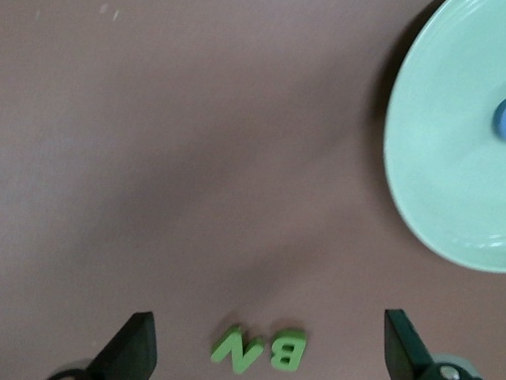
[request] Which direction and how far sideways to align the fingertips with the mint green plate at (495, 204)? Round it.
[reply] Right 15 centimetres
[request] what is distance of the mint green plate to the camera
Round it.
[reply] Roughly 26 centimetres
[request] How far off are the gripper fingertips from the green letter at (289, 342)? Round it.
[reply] Roughly 14 centimetres
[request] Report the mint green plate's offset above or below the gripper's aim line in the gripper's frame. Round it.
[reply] Up 3 centimetres
